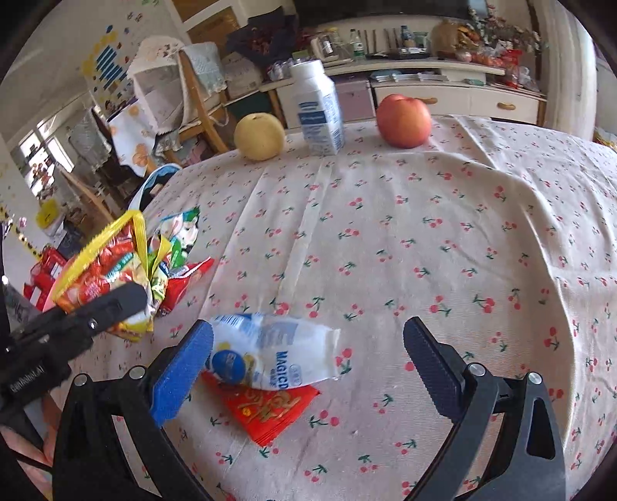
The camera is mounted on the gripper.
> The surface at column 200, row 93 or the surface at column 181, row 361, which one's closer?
the surface at column 181, row 361
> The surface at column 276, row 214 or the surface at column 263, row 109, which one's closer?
the surface at column 276, row 214
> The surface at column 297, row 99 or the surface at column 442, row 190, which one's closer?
the surface at column 442, row 190
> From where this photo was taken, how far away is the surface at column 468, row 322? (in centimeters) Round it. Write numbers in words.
thirteen centimetres
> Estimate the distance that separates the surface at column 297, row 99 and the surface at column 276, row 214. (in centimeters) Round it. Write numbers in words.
sixteen centimetres
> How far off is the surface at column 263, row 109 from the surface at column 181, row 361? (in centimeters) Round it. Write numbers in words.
one hundred sixty centimetres
